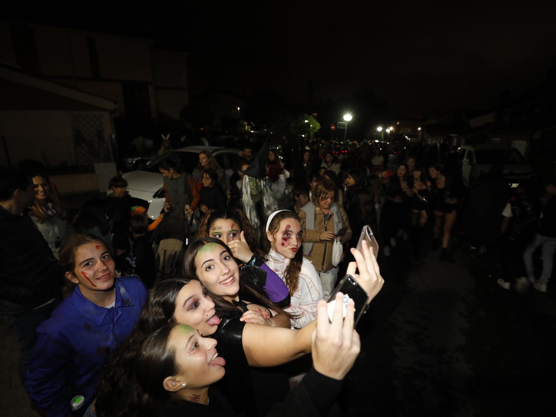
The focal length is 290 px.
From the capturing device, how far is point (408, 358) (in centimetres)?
343

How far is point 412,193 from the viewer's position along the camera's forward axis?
5.77m

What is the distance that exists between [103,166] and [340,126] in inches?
532

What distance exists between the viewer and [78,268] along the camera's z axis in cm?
192

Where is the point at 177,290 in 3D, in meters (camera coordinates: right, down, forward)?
(-0.51, 0.42, 1.48)

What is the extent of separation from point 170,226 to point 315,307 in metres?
2.31

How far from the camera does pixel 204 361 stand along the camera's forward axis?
1.21m

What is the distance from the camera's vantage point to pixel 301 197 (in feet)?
16.5

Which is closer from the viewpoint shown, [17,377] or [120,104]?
[17,377]

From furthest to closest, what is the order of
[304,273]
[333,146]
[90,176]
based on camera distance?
[333,146]
[90,176]
[304,273]

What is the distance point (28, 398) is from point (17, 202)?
2097 millimetres

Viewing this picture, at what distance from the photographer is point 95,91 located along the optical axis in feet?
76.5

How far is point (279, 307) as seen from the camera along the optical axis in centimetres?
199

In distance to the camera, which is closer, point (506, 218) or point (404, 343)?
point (404, 343)

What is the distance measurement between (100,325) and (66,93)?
14699 millimetres

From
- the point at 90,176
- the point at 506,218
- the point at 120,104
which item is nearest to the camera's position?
the point at 506,218

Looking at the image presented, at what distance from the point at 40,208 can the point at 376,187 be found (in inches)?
206

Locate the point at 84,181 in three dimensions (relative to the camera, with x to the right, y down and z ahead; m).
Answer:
(-7.46, -1.04, 11.31)

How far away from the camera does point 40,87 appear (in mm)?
12414

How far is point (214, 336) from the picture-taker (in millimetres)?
1378

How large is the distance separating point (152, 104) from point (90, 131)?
13574 mm

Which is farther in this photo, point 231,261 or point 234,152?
point 234,152

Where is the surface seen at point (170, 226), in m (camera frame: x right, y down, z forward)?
(-1.38, 0.24, 3.76)
